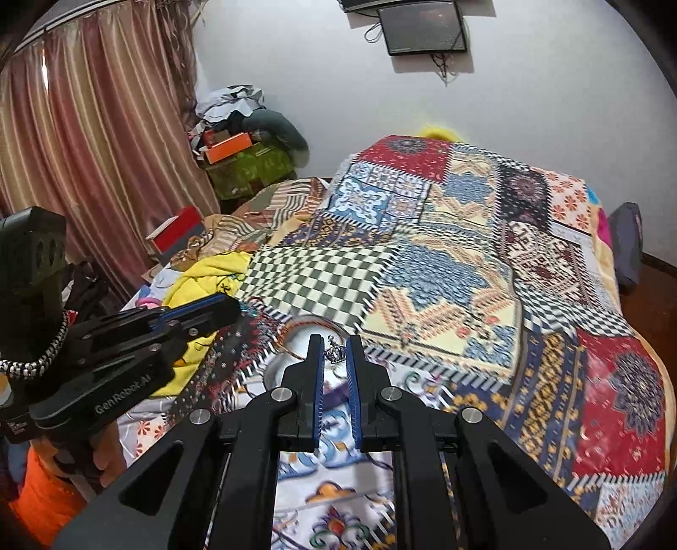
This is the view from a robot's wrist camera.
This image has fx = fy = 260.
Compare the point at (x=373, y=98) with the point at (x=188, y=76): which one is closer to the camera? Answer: the point at (x=373, y=98)
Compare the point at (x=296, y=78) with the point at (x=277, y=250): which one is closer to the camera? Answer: the point at (x=277, y=250)
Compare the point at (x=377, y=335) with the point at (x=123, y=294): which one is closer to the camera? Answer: the point at (x=377, y=335)
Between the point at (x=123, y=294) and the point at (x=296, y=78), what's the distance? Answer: 184 cm
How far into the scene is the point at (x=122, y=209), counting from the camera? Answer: 126 cm
